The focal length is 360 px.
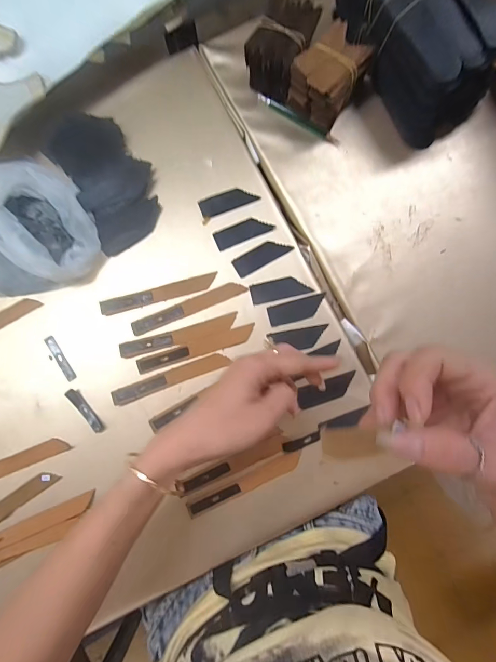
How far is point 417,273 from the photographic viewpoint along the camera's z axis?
386 millimetres

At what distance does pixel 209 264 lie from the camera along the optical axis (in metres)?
0.390

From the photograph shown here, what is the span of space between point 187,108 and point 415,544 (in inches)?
44.89

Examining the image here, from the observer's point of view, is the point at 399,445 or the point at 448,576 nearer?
the point at 399,445

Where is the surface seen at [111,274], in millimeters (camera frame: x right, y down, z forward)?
(-149, -62, 388)

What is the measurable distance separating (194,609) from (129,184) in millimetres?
451

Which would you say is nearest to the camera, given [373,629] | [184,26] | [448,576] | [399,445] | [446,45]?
[399,445]

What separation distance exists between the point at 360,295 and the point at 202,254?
17.9 cm

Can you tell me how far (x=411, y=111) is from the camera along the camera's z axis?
1.228 ft

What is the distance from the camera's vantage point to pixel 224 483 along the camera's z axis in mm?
366

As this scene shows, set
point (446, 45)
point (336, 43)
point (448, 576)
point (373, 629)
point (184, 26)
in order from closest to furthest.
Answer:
1. point (373, 629)
2. point (446, 45)
3. point (336, 43)
4. point (184, 26)
5. point (448, 576)

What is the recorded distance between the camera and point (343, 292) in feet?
1.269

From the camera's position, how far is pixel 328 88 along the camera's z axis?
13.54 inches

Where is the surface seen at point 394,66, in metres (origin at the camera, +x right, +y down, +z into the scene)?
(0.147, -0.265, 0.357)

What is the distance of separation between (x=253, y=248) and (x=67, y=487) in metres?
0.320

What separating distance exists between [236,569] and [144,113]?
0.498 metres

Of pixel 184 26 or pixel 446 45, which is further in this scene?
pixel 184 26

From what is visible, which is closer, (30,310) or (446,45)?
(446,45)

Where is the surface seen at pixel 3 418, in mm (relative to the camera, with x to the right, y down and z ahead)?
(-256, 92, 373)

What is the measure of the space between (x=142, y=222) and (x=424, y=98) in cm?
31.4

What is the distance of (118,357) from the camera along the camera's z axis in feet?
1.241

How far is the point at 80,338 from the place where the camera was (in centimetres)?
38.2

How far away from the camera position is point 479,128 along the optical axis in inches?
15.93
